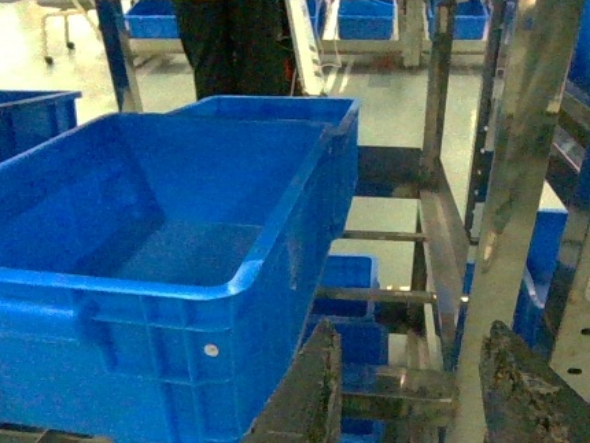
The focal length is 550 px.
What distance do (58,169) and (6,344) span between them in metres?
0.31

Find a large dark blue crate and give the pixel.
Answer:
[137,273]

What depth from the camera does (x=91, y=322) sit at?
0.38 m

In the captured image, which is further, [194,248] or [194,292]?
[194,248]

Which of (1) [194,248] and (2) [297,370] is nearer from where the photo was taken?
(2) [297,370]

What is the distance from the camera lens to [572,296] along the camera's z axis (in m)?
0.45

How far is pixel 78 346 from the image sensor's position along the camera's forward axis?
1.297 ft

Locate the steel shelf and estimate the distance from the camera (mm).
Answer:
(520, 163), 369 mm

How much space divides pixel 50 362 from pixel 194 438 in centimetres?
12.0

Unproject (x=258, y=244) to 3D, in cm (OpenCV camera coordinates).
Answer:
(-2.7, 1.8, 41.0)

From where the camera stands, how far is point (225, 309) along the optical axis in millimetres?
357

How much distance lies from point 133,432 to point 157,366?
88 mm

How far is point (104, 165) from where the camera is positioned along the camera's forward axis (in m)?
0.77

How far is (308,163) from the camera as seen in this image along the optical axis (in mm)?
587

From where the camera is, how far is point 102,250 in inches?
29.89

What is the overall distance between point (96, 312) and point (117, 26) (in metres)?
0.91

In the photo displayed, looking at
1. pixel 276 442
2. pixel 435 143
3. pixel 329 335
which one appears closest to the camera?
pixel 276 442

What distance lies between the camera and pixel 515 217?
0.39 metres

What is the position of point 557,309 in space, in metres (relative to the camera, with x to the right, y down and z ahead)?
(0.234, 0.078, 0.475)
